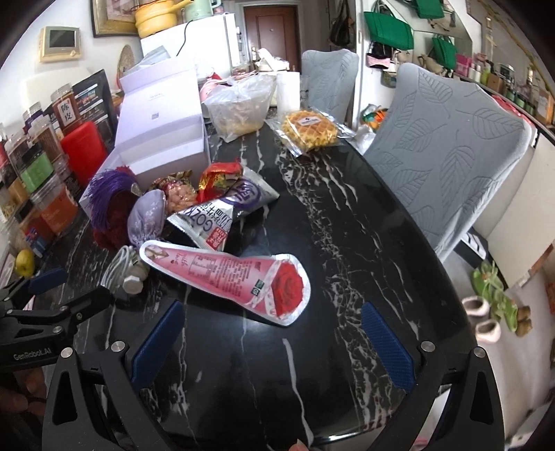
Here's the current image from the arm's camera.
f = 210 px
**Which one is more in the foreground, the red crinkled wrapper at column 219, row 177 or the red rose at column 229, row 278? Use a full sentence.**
Checking the red crinkled wrapper at column 219, row 177 against the red rose at column 229, row 278, the one with less depth is the red rose.

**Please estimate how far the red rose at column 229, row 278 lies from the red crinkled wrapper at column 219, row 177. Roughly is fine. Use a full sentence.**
A straight line from the red rose at column 229, row 278 to the red crinkled wrapper at column 219, row 177 would be 4 inches long.

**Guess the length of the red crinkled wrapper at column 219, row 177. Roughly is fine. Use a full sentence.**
Along its longest axis, the red crinkled wrapper at column 219, row 177 measures 2 inches.

